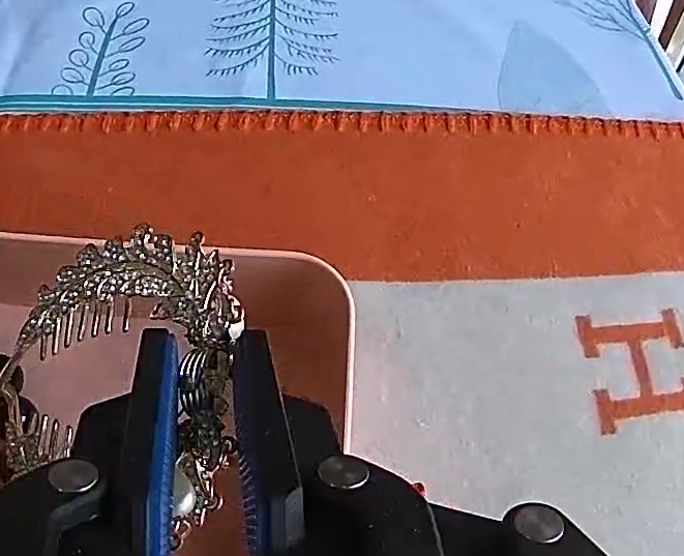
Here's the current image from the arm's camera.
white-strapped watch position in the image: no white-strapped watch visible
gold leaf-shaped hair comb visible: yes
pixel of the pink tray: (x=333, y=315)
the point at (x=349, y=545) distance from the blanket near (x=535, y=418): 14.1 cm
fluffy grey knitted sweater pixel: no fluffy grey knitted sweater visible
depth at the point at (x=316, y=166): 24.6 cm
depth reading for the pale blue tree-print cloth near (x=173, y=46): 27.8 cm
